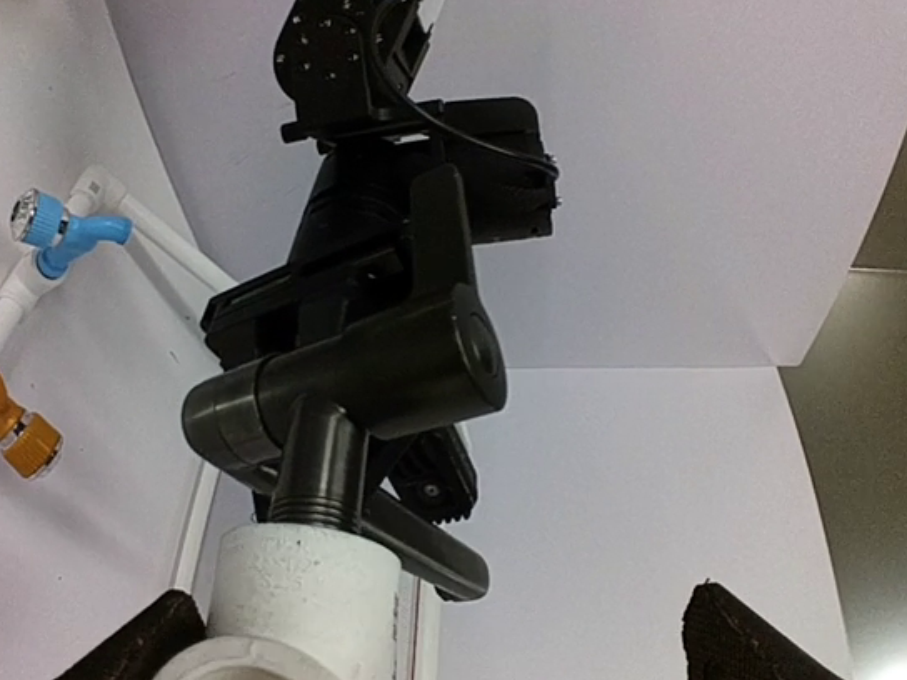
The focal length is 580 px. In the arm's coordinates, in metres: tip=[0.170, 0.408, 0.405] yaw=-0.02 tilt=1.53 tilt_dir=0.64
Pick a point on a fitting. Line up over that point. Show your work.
Fitting: pixel (29, 442)
Spot straight below the gripper: (384, 620)
Offset right in the picture: about 0.169 m (measured in the arm's xy plane; from this camera angle, the point appears left of the landing spot)
Offset up in the picture: about 0.025 m
Picture right, in the arm's axes = (cos(yaw), sin(yaw)) = (cos(-0.02), sin(-0.02)) = (1.000, -0.020)
Picture up, in the arm's axes = (-sin(yaw), cos(yaw)) = (0.020, 1.000)
Move = offset right * picture right + offset up * picture up = 0.169 * (1.000, -0.020) + 0.025 * (0.020, 1.000) = (0.170, 0.022) m
Target = tip + move = (0.170, 0.408) + (0.170, 0.022) = (0.340, 0.430) m
Length of the move = sqrt(0.170^2 + 0.022^2) = 0.171 m
Lined up before the move (within 0.02 m)? 0.171 >= 0.02, so no
